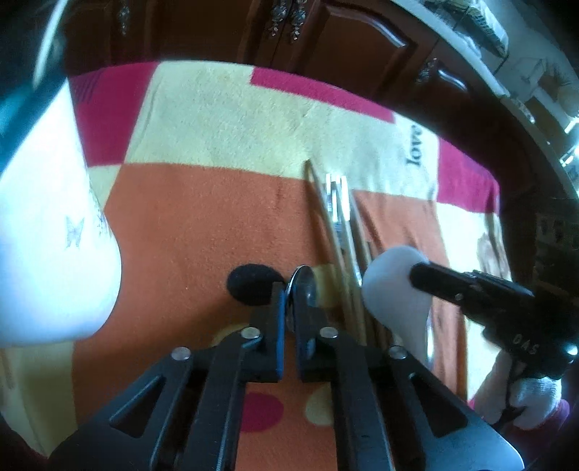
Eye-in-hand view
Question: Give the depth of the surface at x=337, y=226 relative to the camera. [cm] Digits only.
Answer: 16.9

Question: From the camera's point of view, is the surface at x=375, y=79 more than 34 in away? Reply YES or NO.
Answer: NO

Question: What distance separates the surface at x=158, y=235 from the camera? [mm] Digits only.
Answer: 131

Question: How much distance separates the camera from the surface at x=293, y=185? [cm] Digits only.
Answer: 18.0

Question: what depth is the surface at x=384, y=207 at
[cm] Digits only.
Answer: 20.2

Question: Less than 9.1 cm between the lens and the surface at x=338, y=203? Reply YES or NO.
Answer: NO

